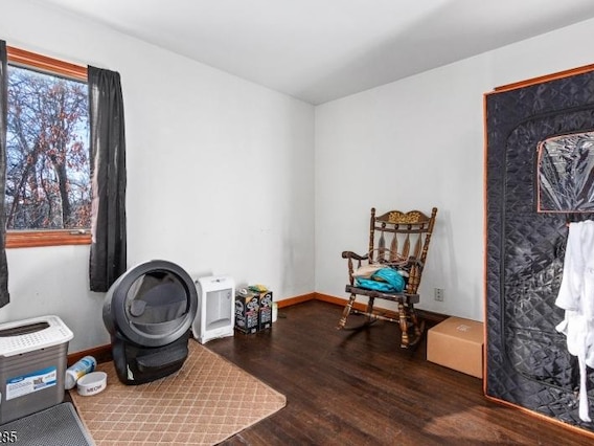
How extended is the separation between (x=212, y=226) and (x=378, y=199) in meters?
1.70

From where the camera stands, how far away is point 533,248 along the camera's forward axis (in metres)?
1.73

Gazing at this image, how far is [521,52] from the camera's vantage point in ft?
8.35

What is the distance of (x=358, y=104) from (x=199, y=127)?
1744mm

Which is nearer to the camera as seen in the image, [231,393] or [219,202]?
[231,393]

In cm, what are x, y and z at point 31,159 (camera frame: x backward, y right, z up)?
(-211, -170, 41)

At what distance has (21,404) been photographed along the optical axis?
166cm

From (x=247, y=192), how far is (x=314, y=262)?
129 cm

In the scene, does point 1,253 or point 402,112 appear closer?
point 1,253

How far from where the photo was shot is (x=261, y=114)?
346cm

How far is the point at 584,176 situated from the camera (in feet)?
5.27

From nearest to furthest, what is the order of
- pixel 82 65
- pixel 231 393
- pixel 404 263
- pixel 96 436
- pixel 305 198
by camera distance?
1. pixel 96 436
2. pixel 231 393
3. pixel 82 65
4. pixel 404 263
5. pixel 305 198

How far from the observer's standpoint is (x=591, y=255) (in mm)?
1504

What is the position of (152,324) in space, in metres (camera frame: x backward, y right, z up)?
(-2.06, -0.90, -0.63)

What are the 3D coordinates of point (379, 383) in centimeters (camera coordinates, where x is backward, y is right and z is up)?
(-202, 50, -98)

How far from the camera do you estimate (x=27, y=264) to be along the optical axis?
2.07 m

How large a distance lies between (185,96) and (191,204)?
0.92 metres

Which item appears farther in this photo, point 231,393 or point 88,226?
point 88,226

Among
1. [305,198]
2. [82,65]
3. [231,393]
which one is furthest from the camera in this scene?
[305,198]

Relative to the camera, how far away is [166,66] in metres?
2.71

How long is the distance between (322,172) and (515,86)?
7.80 ft

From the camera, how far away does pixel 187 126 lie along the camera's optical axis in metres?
2.85

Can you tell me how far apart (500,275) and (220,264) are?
225 cm
